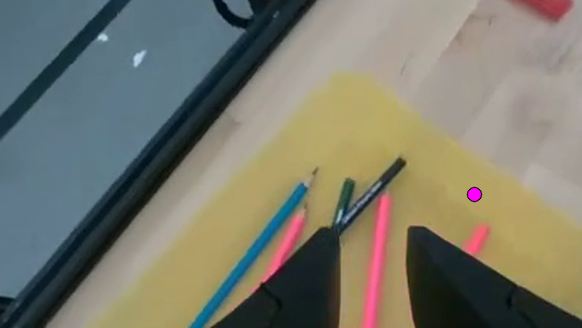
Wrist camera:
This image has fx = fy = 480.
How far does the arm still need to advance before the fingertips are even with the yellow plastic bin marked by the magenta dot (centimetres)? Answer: It's 19.1 cm.
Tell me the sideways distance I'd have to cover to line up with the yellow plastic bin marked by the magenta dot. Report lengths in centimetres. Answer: Looks like 8.4 cm right.
